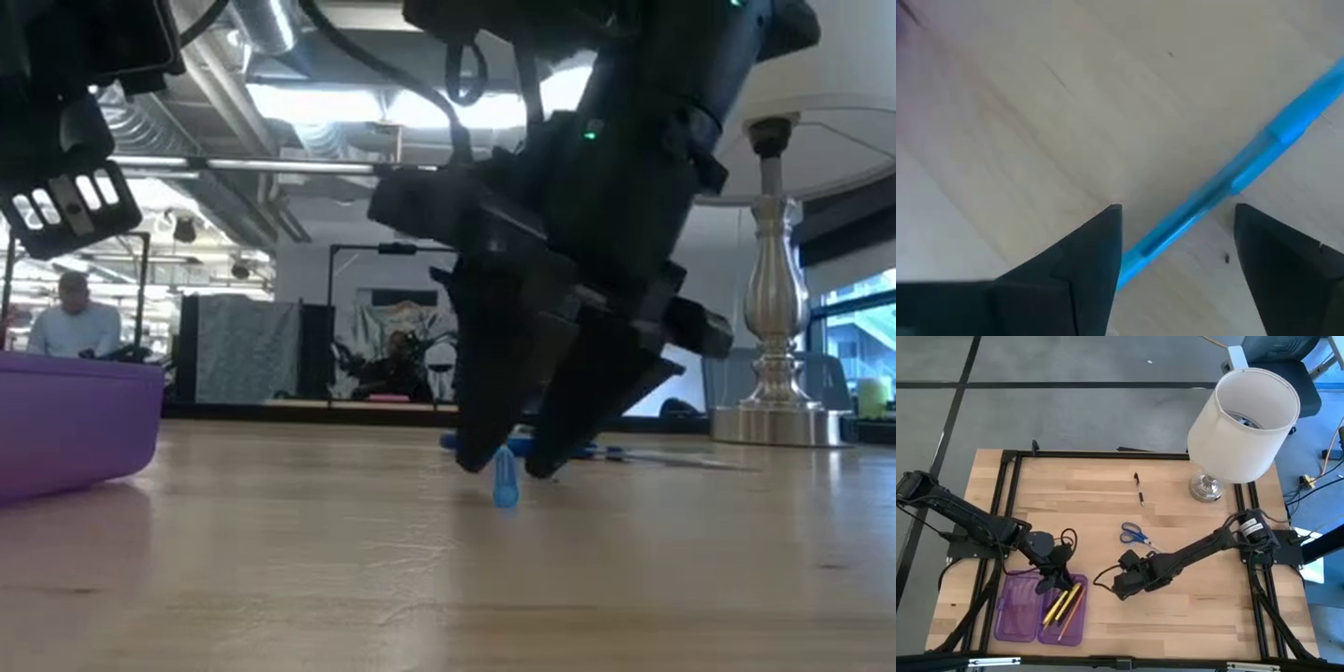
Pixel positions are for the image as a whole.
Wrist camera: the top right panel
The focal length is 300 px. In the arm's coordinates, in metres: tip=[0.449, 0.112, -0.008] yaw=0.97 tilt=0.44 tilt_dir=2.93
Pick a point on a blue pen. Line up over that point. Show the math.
Blue pen: at (1267, 148)
Going straight down, the gripper lands at: (1184, 219)
Gap right in the image ≈ 0.029 m
Gap up in the image ≈ 0.025 m
Image right, in the arm's axes = (cos(yaw), sin(yaw)) = (cos(0.97), sin(0.97)) = (0.565, 0.825)
Image up, in the arm's axes = (-sin(yaw), cos(yaw)) = (-0.825, 0.565)
Move = gap right × image right + gap up × image up = 0.029 × (0.565, 0.825) + 0.025 × (-0.825, 0.565) = (-0.004, 0.038) m
Goal = tip + move = (0.449, 0.112) + (-0.004, 0.038) = (0.445, 0.150) m
Length of the move = √((-0.004)² + 0.038²) = 0.038 m
Lined up to begin with (within 0.02 m)? 0.038 ≥ 0.02, so no
